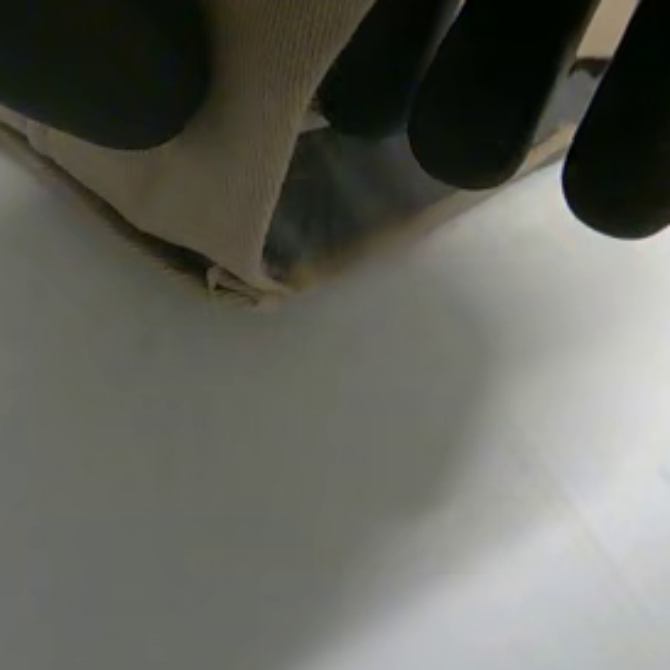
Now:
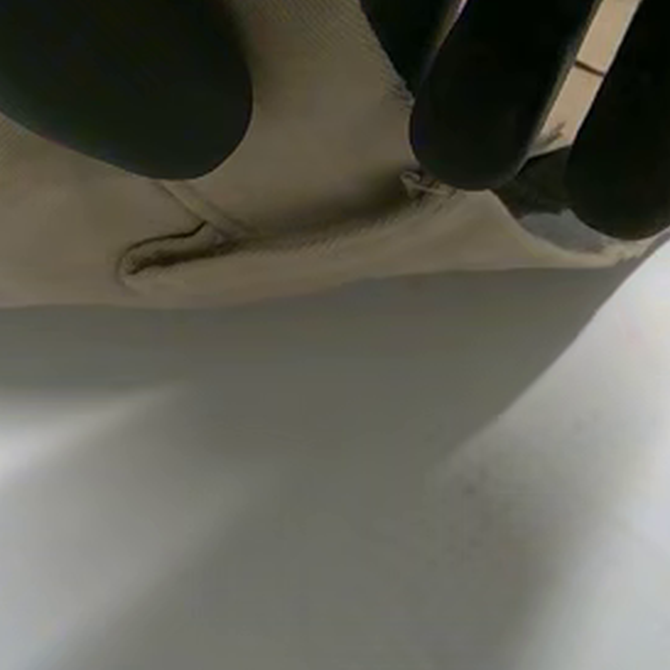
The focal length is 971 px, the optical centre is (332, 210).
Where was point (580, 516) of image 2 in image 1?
[402, 300]
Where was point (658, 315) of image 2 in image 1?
hidden
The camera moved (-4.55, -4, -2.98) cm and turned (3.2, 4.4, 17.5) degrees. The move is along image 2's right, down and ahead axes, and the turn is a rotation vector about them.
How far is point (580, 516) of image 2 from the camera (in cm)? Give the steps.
In image 1: (402, 300)
Lens distortion: small
With the camera's turn undone = (402, 300) rotated by (-3.2, -4.4, -17.5) degrees = (361, 340)
Disparity in x = 361 − 580 = -219 px
Pixels from centre = 361 − 332 = 29 px
Depth = (focal length × move right − pixels from centre × move ahead) ÷ disparity = (971 × (-4.55) − 29 × (-2.98)) ÷ (-219) = (-4418.05 − (-86.42)) ÷ (-219) = -4331.63 ÷ (-219) = 19.8 cm
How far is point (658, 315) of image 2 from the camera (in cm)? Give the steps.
In image 1: hidden, so can't triangulate
Estimated depth ≈ 26.4 cm
